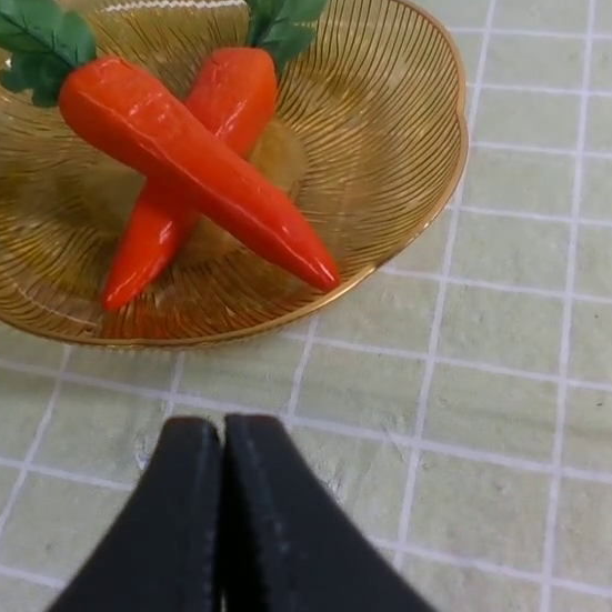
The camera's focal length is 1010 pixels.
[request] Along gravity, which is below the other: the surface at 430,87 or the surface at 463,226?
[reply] The surface at 463,226 is lower.
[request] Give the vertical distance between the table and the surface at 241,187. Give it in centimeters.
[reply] Its height is 4.6cm.
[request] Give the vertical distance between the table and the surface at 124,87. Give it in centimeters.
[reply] It's 7.0cm up.
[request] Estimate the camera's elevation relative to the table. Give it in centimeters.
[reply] It's 34.8cm up.
